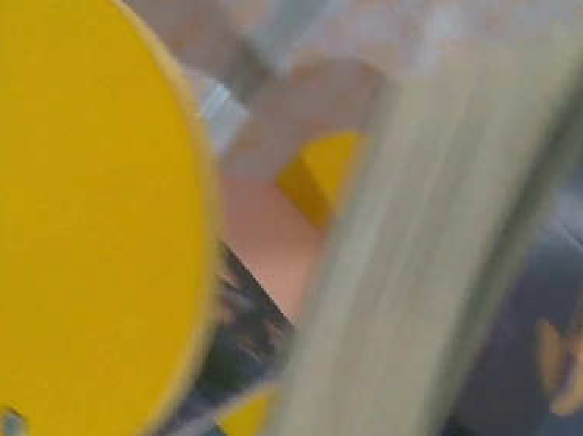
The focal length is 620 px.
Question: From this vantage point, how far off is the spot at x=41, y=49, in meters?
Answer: 0.210 meters.

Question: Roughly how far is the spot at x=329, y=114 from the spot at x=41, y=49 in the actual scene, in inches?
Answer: 24.5 inches.

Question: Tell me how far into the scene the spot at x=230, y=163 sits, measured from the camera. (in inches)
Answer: 34.4 inches.

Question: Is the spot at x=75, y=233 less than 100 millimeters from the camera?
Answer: No.

